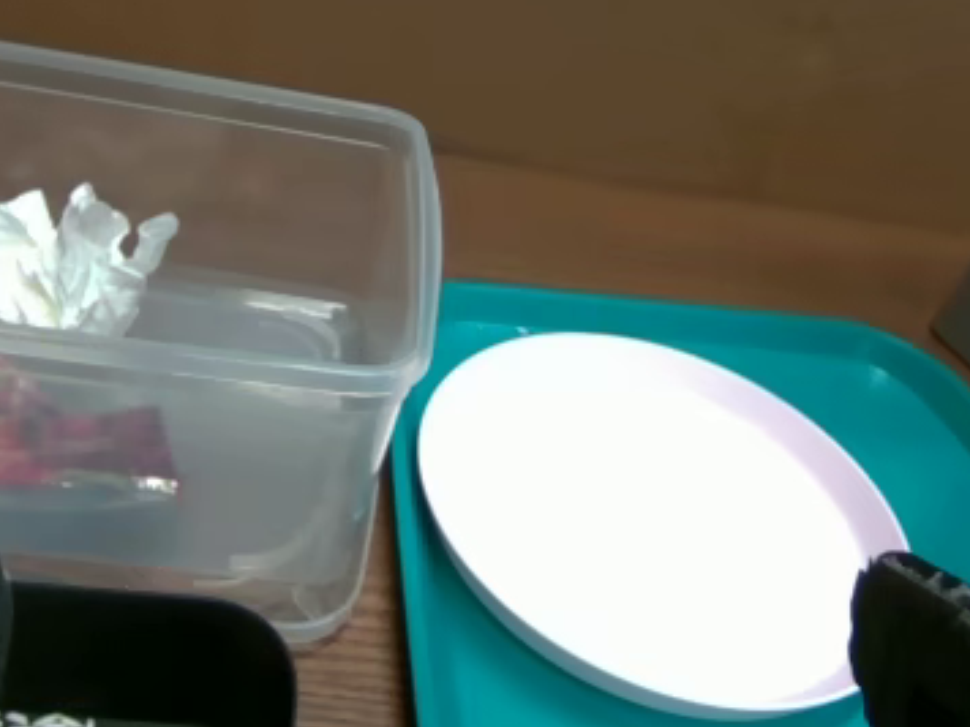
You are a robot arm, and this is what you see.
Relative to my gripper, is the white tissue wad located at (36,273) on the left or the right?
left
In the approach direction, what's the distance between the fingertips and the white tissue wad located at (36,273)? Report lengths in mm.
222 mm
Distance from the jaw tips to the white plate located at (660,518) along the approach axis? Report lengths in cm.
19.2 cm
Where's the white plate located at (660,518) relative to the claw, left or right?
right
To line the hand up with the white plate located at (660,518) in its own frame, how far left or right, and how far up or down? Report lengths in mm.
86 mm to the right / 160 mm down
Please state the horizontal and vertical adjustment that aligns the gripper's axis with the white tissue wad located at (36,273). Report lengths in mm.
147 mm to the left / 71 mm down
